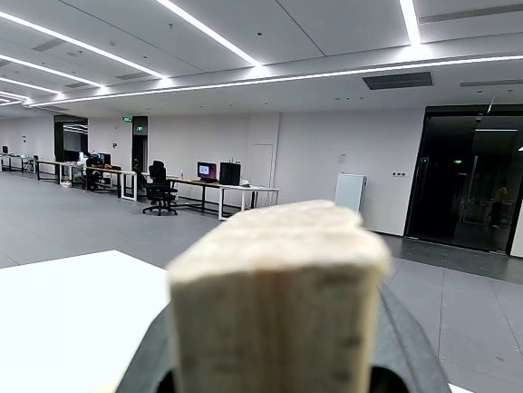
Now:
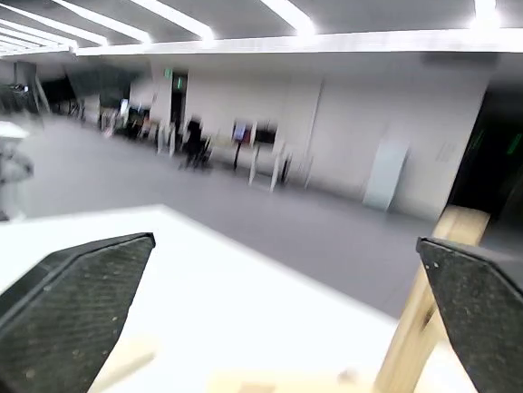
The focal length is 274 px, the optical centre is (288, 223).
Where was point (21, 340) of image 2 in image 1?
on the gripper
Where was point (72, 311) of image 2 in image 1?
on the gripper
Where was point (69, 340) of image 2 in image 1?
on the gripper
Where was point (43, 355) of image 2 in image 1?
on the gripper
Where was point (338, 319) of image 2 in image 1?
hidden
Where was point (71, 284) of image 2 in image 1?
on the gripper
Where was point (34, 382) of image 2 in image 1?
on the gripper
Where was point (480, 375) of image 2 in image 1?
on the gripper
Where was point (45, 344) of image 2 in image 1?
on the gripper
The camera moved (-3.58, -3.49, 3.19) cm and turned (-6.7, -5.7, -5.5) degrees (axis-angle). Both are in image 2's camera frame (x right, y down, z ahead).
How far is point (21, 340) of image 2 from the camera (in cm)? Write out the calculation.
Same point in image 1: it moves with the camera, so can't triangulate
Estimated depth ≈ 4.8 cm
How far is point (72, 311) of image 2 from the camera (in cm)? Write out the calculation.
Same point in image 1: it moves with the camera, so can't triangulate
Estimated depth ≈ 6.1 cm
